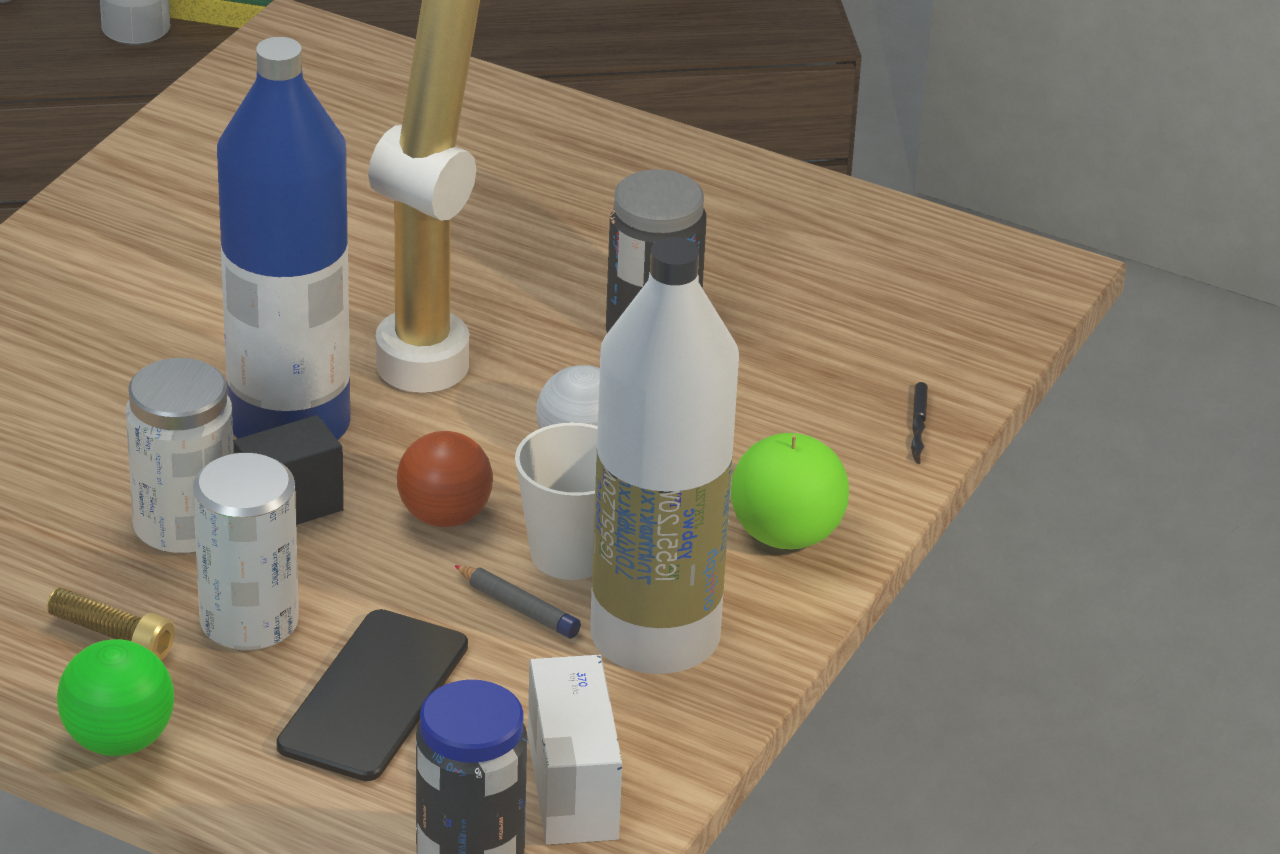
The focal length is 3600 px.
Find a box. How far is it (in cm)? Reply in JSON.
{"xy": [574, 749], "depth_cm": 223.2}
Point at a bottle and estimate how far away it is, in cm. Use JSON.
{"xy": [663, 471], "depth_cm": 228.7}
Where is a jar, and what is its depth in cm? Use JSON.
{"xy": [471, 771], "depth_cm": 216.2}
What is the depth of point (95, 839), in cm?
347.4
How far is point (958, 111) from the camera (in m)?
4.317
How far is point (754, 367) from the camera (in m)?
2.666
